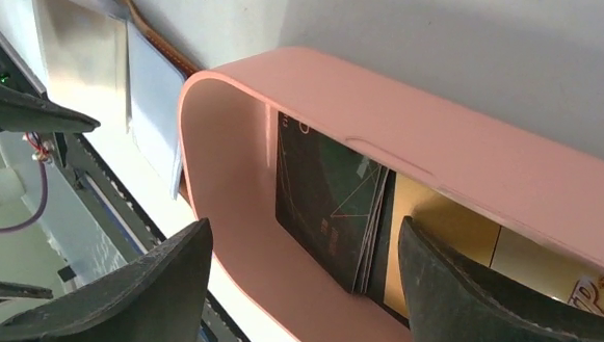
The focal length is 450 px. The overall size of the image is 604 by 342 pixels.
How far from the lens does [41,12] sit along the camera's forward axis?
0.845ft

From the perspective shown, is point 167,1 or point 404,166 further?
point 167,1

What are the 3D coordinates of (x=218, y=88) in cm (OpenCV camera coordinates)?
(-2.9, -2.9, 16.0)

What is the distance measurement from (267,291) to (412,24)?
0.391ft

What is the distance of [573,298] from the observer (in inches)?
4.50

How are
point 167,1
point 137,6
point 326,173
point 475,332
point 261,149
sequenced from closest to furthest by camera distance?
point 475,332
point 326,173
point 261,149
point 167,1
point 137,6

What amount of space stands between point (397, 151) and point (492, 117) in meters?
0.038

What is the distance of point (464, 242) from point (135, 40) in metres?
0.202

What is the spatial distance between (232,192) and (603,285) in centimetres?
13.9

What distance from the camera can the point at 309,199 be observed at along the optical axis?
0.180 meters

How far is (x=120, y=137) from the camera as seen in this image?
0.358 metres

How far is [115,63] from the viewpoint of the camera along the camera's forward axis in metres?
0.270

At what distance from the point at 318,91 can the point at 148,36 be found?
14.7 cm

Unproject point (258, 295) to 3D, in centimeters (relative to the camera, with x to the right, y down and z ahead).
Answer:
(-1.8, 5.2, 18.7)

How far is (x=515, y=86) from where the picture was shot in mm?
117

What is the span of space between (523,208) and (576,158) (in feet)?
0.086

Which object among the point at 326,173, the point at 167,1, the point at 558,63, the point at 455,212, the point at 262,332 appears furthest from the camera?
the point at 262,332

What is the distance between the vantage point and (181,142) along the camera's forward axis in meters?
0.172

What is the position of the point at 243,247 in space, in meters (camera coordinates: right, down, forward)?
(-0.026, 0.034, 0.199)

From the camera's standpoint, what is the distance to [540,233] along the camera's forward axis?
0.083 meters

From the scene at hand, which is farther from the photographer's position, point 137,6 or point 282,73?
point 137,6

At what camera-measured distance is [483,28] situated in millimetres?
116

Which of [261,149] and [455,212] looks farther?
[261,149]
